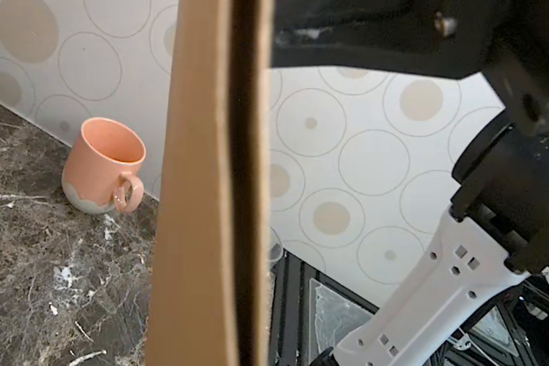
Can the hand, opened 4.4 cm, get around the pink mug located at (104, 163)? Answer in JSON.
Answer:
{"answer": false}
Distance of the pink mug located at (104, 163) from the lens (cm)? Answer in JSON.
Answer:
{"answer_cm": 59.7}
